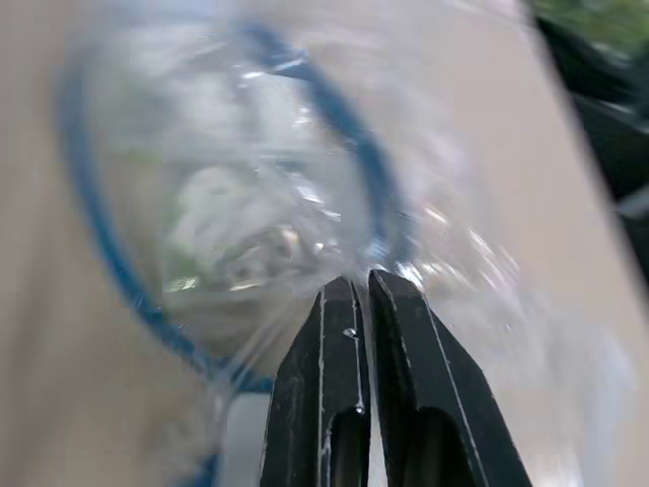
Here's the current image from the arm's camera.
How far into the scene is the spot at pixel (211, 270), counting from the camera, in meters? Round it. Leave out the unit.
0.11

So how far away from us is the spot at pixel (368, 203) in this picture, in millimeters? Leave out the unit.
147

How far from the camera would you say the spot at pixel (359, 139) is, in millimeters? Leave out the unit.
163

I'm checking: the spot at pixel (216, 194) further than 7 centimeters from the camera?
yes

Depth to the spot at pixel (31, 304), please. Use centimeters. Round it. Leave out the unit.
10

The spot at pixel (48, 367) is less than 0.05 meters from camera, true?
no

